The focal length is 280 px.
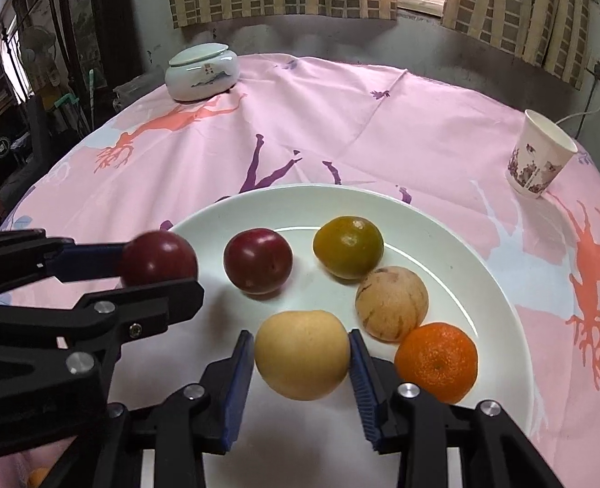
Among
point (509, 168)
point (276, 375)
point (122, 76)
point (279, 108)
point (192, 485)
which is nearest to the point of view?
point (192, 485)

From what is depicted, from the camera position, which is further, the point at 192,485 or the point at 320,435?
the point at 320,435

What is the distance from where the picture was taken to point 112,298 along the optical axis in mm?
77

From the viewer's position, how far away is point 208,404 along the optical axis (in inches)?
2.68

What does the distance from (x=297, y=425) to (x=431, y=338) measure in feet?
0.270

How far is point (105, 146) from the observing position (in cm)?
35.3

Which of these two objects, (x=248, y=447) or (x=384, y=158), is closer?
(x=248, y=447)

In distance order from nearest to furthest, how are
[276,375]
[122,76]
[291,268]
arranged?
1. [276,375]
2. [291,268]
3. [122,76]

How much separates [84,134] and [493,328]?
2.033m

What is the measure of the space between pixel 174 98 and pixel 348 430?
540mm

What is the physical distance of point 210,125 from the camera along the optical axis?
1.111 ft

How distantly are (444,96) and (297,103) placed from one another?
0.247m

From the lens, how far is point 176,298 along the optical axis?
9.9 centimetres

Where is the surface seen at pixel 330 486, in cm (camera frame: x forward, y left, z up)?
(10.3, -1.5, -12.2)

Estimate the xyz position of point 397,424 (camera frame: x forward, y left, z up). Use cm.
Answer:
(6.1, -2.6, -4.8)

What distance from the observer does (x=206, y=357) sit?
151 mm

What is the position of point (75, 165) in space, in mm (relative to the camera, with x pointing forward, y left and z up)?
(326, 350, 132)

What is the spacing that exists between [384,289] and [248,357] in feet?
0.250

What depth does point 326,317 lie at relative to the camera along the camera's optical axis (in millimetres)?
105

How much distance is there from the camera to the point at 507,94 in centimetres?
65.4

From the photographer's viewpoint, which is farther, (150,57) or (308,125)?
(150,57)

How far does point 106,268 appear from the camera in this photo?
11.8 centimetres

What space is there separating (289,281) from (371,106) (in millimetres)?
292
